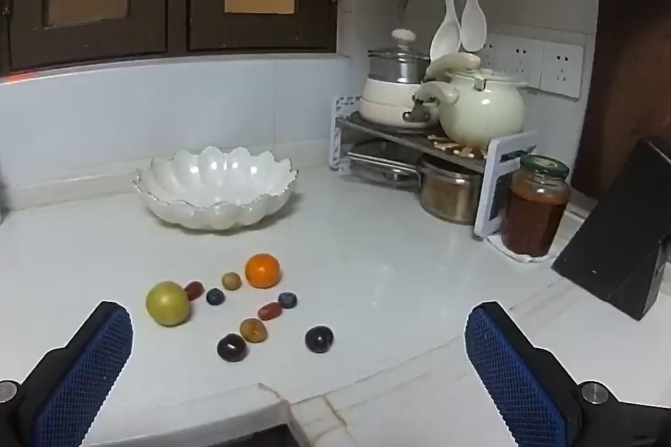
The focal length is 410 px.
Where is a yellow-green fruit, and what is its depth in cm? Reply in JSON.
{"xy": [165, 302], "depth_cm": 41.3}
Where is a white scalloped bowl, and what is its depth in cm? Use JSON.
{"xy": [213, 188], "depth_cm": 78.5}
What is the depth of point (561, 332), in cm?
40.0
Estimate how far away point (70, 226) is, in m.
0.629
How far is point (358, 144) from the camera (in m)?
0.924
